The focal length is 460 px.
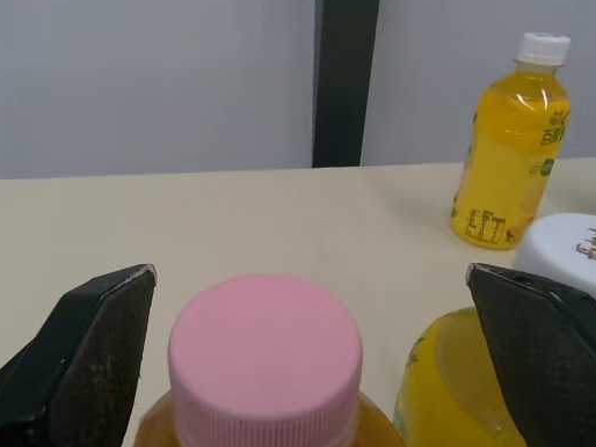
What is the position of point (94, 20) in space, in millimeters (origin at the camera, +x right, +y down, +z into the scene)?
(-227, -227, 500)

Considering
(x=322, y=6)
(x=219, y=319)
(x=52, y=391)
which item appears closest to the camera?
(x=52, y=391)

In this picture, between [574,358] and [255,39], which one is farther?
[255,39]

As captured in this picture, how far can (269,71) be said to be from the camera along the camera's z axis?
0.576 metres

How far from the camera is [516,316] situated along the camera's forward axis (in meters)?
0.086

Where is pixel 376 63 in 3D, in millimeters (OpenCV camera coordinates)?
(100, -206, 597)

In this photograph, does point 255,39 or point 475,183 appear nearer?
point 475,183

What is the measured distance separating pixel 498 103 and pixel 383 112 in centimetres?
31.3

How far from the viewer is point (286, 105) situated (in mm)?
604

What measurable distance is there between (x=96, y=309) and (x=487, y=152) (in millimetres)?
330

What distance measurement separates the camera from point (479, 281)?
0.335ft

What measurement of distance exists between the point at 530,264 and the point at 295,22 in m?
0.530

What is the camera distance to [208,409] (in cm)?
6.4

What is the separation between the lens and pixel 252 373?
6.7cm

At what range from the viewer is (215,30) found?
53.6 cm

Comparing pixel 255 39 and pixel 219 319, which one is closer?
pixel 219 319

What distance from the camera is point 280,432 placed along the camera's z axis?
6.3 centimetres

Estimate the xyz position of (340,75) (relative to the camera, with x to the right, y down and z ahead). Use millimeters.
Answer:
(52, -182, 571)

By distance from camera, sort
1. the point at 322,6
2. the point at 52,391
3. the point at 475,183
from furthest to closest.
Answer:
the point at 322,6 > the point at 475,183 > the point at 52,391

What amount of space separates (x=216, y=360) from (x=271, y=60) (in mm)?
549

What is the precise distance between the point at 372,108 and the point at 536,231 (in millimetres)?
560

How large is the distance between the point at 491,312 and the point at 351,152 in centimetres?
54.9

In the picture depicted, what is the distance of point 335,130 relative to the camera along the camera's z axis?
24.06 inches
